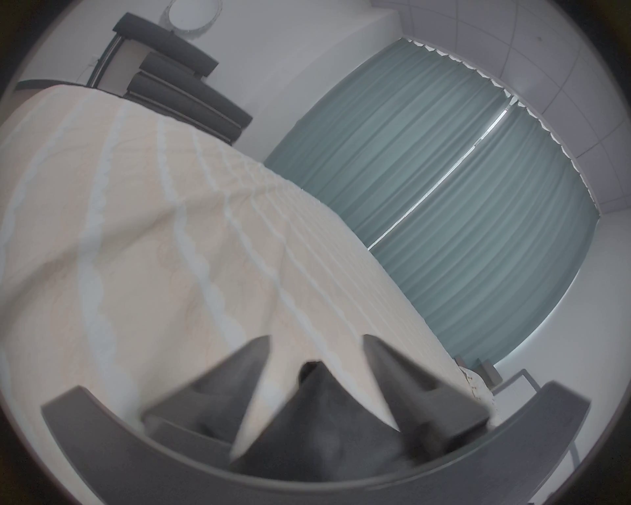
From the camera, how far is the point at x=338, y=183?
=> ~156.3 centimeters.
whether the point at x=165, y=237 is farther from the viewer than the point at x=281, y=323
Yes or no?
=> No.
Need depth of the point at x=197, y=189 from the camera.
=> ~17.2 centimeters.
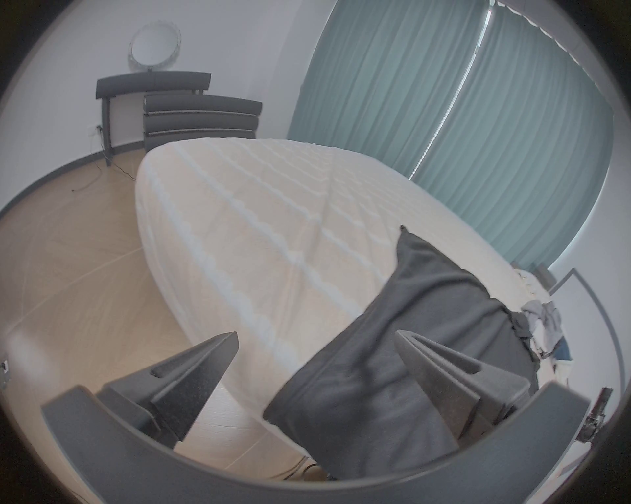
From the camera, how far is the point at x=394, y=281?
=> ~19.2 centimeters.
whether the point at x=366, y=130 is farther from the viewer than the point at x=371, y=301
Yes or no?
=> Yes.
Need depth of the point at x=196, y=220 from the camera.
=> ~17.5 centimeters.
